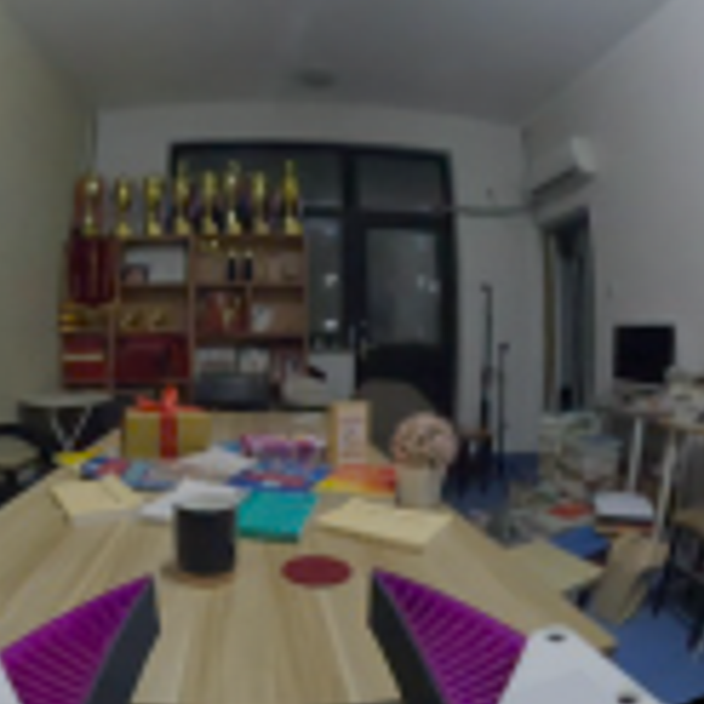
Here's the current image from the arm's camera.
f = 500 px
The vector from the dark cup at pixel (203, 529) to the wooden table at pixel (260, 649) has a length of 0.17 m.
In this photo, of the dark cup at pixel (203, 529) and the spot at pixel (569, 208), the more distant one is the spot at pixel (569, 208).
A string stretched from the spot at pixel (409, 134) to the spot at pixel (575, 317) would measure 2.18 m.
The wooden table at pixel (260, 649) lies at roughly 0.40 m from the camera.
As the crow flies, the spot at pixel (277, 260) to the spot at pixel (569, 208) is 2.43 m.
